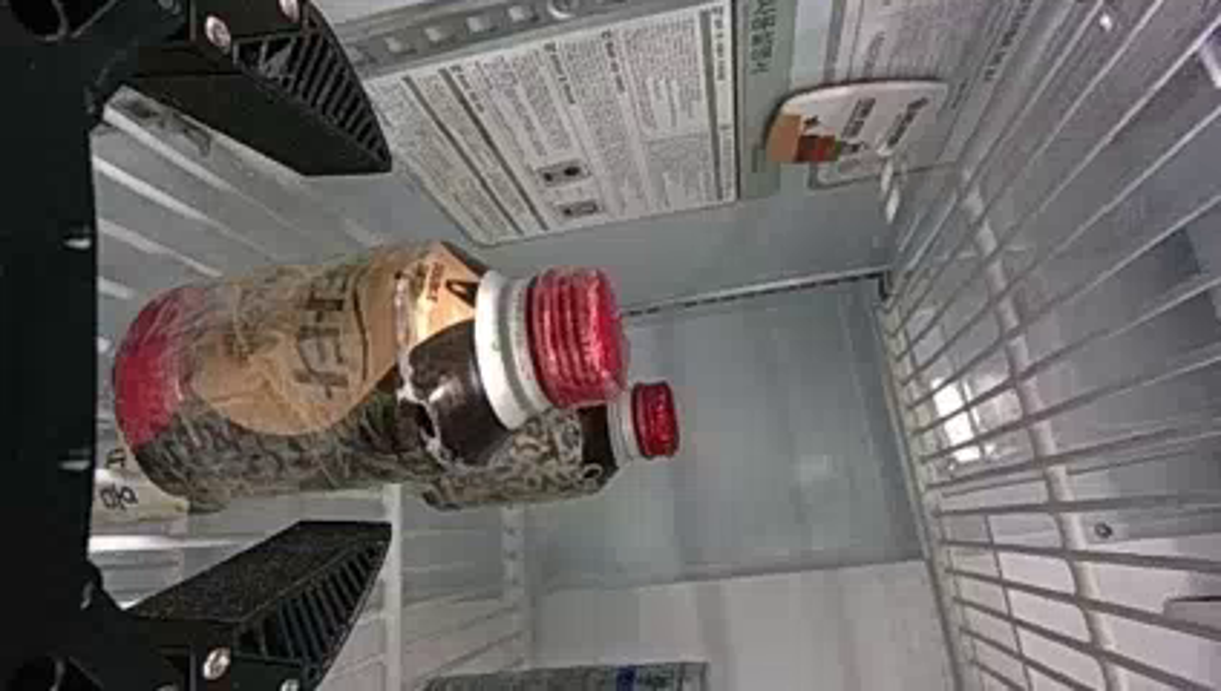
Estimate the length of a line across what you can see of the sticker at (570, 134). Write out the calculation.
Actual span ≈ 14.0 cm
Endpoints: (409, 170), (732, 99)
Span in the image = √((732 − 409)² + (170 − 99)²) = 331 px
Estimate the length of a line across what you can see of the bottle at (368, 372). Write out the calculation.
Actual span ≈ 5.7 cm
Endpoints: (350, 260), (387, 482)
Span in the image = √((387 − 350)² + (482 − 260)²) = 225 px
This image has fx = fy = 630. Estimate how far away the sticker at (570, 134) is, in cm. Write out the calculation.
Distance from the camera = focal length × actual span ÷ span in the image = 630 × 14.0 ÷ 331 = 26.6 cm
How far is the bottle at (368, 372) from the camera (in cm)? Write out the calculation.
Distance from the camera = focal length × actual span ÷ span in the image = 630 × 5.7 ÷ 225 = 16.0 cm
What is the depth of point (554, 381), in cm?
15.6
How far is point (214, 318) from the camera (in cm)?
15.6
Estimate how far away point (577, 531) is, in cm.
45.1
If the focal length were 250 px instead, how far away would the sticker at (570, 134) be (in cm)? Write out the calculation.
Distance from the camera = focal length × actual span ÷ span in the image = 250 × 14.0 ÷ 331 = 10.6 cm
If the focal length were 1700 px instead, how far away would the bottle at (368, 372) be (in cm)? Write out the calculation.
Distance from the camera = focal length × actual span ÷ span in the image = 1700 × 5.7 ÷ 225 = 43.1 cm
